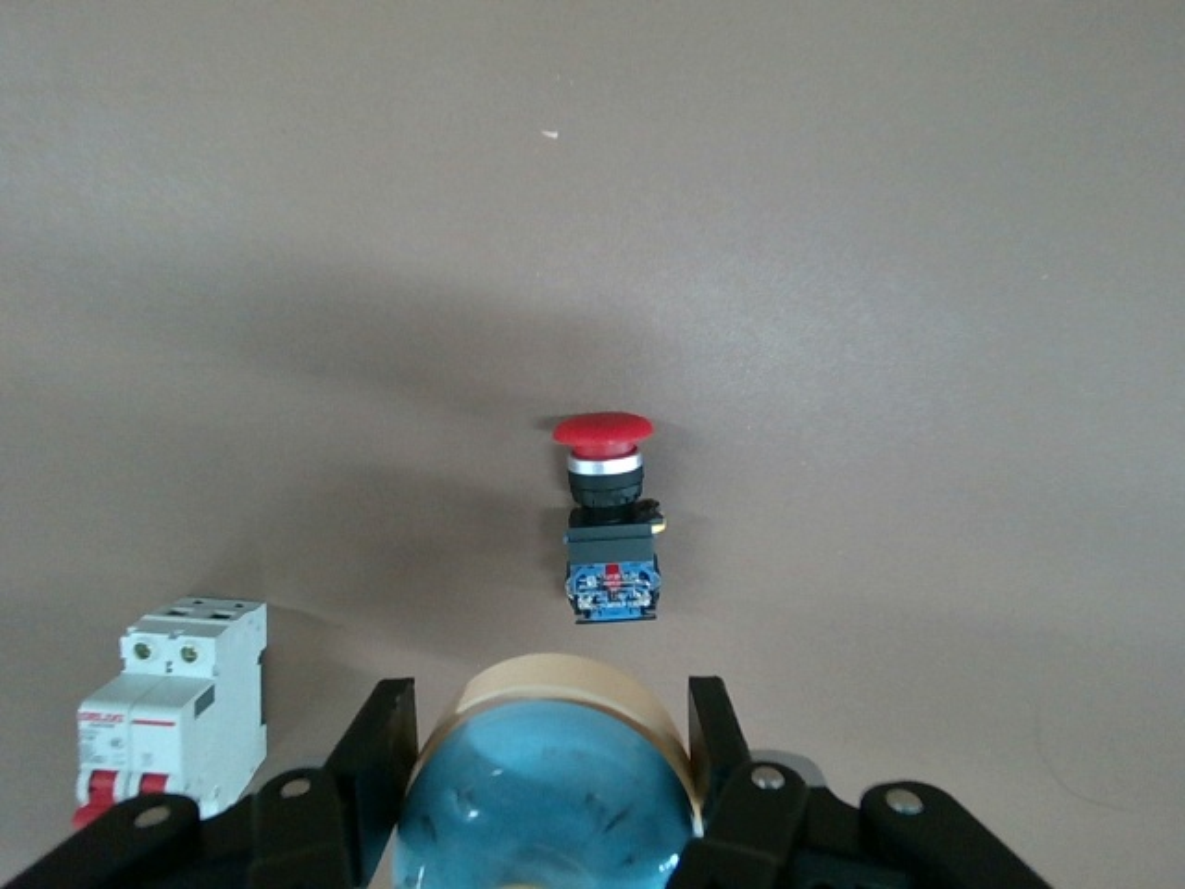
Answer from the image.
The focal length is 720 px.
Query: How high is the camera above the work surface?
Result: 29.1cm
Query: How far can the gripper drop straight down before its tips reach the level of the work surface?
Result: 13.8cm
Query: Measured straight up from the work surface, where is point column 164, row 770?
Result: 6.4cm
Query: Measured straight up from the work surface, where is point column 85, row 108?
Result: 0.0cm
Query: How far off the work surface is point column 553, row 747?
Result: 17.2cm
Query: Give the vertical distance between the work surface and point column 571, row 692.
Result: 15.8cm
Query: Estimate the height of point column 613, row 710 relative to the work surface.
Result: 16.2cm
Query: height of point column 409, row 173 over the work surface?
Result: 0.0cm
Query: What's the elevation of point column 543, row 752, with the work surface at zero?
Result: 17.3cm
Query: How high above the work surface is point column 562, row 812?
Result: 18.0cm
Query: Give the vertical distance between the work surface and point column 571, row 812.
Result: 18.0cm
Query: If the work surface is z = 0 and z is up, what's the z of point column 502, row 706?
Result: 16.2cm
